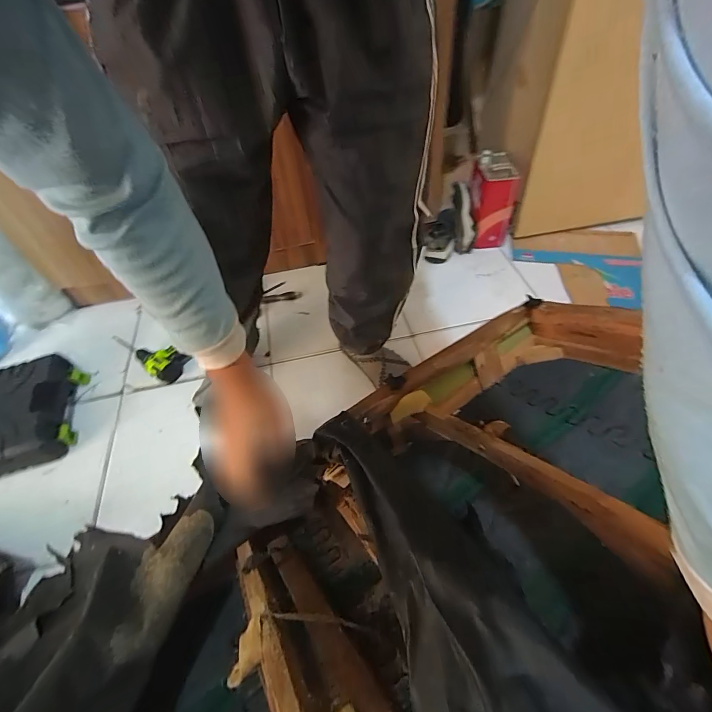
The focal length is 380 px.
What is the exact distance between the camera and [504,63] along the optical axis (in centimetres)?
110.8

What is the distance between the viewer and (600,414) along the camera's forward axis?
70.9 centimetres

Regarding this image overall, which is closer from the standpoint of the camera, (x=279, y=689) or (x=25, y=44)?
(x=25, y=44)

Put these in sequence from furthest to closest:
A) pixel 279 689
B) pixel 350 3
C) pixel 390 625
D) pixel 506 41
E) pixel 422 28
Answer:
pixel 506 41
pixel 390 625
pixel 422 28
pixel 350 3
pixel 279 689

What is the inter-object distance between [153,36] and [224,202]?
18.3 centimetres

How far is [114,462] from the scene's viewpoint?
883 millimetres

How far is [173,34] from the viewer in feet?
1.305

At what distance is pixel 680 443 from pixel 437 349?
82.5cm

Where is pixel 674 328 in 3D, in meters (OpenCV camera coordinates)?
(0.144, -0.012, 0.173)

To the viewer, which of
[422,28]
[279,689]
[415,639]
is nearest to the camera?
[415,639]

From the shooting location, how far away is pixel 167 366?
971 mm

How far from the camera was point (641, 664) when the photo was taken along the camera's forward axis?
26.4 cm

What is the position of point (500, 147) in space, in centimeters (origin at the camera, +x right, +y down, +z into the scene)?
(46.3, -67.0, 123.0)

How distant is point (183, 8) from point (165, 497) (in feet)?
2.692

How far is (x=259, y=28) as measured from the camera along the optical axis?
41.4 cm

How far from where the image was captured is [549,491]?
1.489 ft

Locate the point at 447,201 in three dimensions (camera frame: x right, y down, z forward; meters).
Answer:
(0.315, -0.531, 1.320)

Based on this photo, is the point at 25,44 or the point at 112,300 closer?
the point at 25,44

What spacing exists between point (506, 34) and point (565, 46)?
0.258 m

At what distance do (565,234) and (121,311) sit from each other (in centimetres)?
144.1

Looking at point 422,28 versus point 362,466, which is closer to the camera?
point 362,466

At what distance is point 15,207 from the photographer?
37.99 inches

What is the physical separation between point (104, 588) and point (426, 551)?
43.5cm
